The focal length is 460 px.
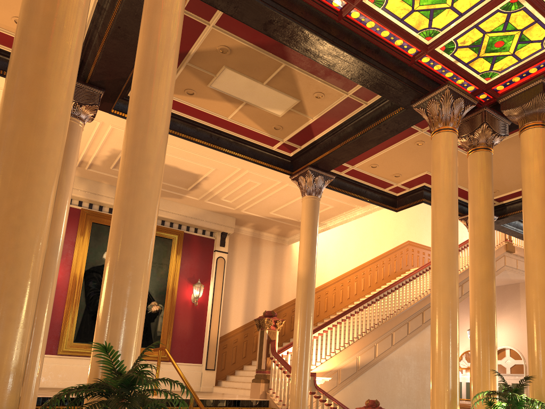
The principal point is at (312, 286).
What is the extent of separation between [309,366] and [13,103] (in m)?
6.48

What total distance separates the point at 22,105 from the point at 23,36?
1.44ft

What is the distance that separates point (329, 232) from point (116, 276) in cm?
1253

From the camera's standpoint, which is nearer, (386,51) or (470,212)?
(386,51)

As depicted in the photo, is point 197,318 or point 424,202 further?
point 197,318

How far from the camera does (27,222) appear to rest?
8.15 feet

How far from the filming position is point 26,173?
2.51 metres

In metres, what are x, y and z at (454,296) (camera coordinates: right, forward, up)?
(1.84, 5.86, -0.12)

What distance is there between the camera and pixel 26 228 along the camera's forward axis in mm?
2478

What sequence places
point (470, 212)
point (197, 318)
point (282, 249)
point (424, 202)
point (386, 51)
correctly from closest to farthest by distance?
point (386, 51) → point (470, 212) → point (424, 202) → point (197, 318) → point (282, 249)

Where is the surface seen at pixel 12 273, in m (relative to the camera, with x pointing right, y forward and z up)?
(-1.54, 2.41, 0.07)

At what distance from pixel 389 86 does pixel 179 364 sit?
855 cm

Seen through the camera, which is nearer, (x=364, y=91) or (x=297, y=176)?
(x=364, y=91)

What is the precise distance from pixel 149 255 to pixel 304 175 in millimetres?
5595

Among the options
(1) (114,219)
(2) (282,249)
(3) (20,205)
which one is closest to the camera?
(3) (20,205)

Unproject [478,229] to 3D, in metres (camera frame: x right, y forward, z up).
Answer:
(2.39, 6.56, 0.82)

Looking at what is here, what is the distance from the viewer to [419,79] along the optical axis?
640 centimetres

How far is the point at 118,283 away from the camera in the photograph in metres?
3.53

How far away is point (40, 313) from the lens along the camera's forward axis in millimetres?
5960

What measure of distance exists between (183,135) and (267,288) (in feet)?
22.1

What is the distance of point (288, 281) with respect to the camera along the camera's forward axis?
14515 millimetres

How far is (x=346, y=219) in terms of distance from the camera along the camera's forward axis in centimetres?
1243

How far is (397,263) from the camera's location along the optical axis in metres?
17.5
